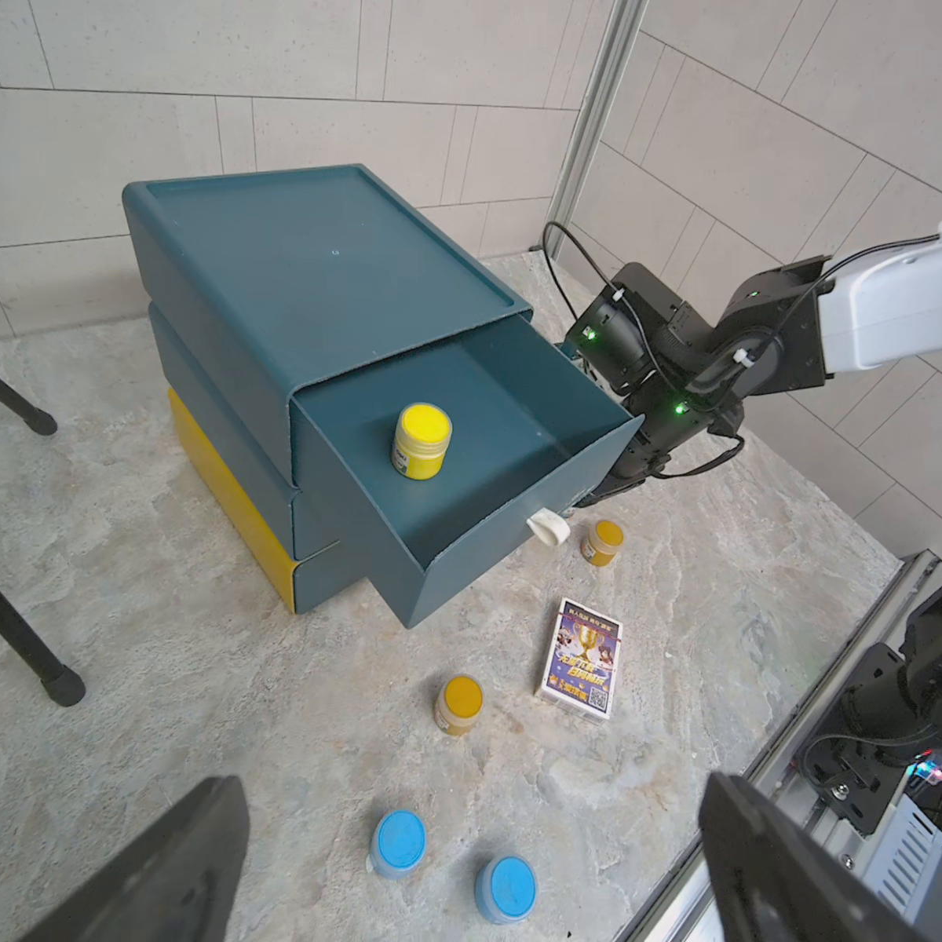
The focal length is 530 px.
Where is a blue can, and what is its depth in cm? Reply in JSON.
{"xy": [505, 881], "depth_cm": 32.8}
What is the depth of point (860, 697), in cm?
46.1
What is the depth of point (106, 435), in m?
0.469
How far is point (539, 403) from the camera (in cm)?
37.1
